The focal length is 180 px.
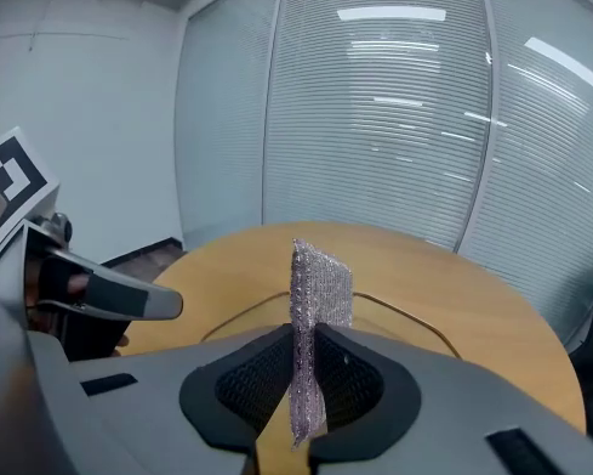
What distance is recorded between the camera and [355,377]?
6.4 cm

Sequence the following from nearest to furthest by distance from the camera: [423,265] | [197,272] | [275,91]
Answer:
1. [197,272]
2. [423,265]
3. [275,91]

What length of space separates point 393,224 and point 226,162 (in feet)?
3.642

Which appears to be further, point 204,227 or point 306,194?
point 204,227

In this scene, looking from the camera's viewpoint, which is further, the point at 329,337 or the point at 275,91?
the point at 275,91

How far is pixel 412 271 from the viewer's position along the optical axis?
46.4cm

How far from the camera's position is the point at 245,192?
45.98 inches

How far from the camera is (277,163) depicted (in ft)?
3.239

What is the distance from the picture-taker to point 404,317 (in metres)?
0.301

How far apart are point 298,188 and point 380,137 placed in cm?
47.5

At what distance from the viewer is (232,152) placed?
1119 millimetres

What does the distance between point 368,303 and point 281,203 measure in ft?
2.686

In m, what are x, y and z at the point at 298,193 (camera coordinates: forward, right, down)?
(0.980, 0.013, -0.238)

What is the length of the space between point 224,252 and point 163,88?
181.5 cm

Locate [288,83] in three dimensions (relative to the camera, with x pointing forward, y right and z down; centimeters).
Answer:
(79.5, -5.0, -80.7)

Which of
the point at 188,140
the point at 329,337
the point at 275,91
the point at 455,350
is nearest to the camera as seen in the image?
the point at 329,337

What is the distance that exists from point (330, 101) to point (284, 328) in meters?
0.954

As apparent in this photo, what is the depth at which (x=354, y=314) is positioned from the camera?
312mm

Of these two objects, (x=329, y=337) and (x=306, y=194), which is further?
(x=306, y=194)

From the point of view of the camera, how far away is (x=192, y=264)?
412mm

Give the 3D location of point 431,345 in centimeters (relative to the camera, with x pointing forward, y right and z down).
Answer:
(23.7, 22.3, 18.1)

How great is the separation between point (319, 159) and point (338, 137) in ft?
0.463

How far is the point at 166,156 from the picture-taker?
1440 mm
